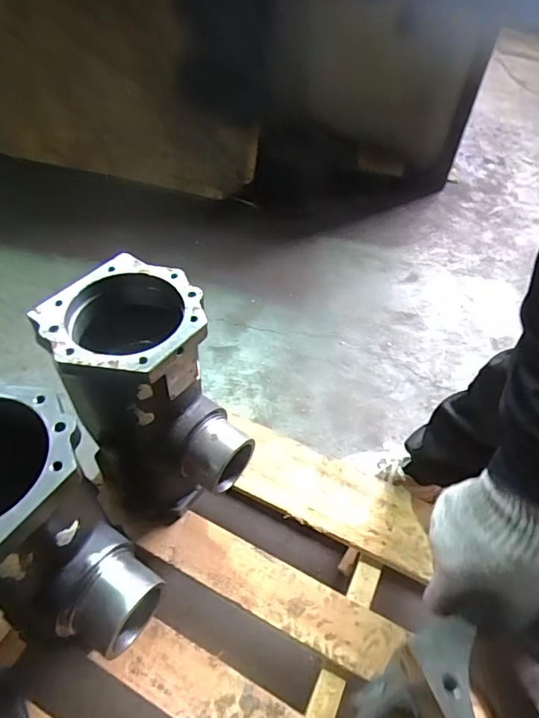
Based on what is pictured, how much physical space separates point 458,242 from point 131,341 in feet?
4.176

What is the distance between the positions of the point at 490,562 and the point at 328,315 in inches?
42.99

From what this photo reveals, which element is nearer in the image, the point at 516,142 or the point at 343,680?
the point at 343,680

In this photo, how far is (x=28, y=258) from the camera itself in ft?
5.046

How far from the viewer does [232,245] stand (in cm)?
167.8

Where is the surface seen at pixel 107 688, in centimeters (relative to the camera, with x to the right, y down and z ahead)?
(-26.4, 53.5, 78.4)

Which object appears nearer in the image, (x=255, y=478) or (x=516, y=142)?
(x=255, y=478)

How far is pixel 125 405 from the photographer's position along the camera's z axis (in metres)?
0.609

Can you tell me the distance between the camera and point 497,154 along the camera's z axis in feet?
6.424

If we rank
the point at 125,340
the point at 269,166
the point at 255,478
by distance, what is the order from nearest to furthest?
1. the point at 125,340
2. the point at 255,478
3. the point at 269,166

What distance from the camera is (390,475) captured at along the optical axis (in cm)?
96.0

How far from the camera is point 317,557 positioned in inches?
37.66

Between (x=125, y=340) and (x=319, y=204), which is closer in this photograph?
(x=125, y=340)

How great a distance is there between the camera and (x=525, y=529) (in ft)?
1.100

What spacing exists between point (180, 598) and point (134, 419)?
0.413 meters

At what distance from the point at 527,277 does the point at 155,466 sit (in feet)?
4.302

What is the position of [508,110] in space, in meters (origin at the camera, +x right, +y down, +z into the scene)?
(1.092, -1.136, 2.204)

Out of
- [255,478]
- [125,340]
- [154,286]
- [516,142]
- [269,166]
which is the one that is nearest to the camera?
[154,286]

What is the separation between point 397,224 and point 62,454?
4.980 feet

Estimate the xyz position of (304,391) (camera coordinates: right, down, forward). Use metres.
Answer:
(0.089, 0.081, 1.210)

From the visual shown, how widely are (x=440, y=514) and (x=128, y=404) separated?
1.275 ft

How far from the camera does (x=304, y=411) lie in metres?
1.177

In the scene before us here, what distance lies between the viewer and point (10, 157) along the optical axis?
2013 millimetres
